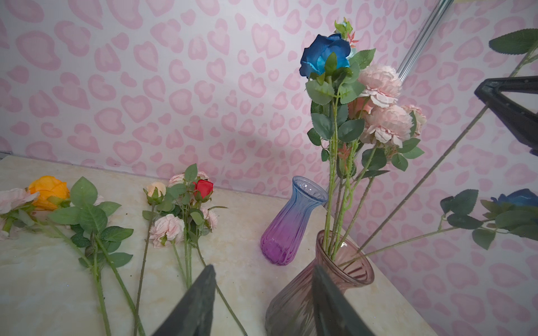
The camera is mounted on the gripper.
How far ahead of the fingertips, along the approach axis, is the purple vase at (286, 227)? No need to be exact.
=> 12 inches
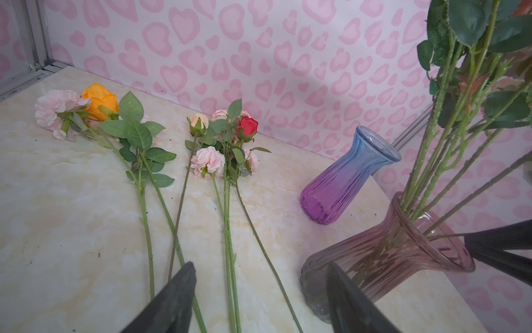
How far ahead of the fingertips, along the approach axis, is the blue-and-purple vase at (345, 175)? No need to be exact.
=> 11 inches
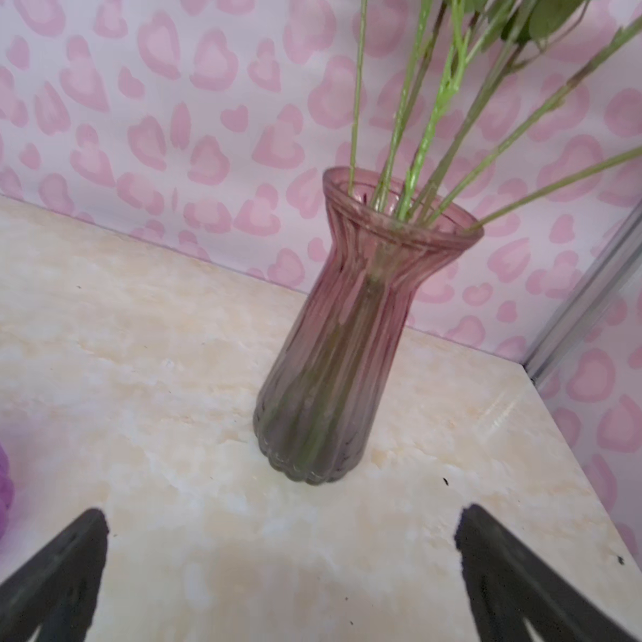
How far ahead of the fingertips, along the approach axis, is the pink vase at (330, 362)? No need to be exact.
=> 6 inches
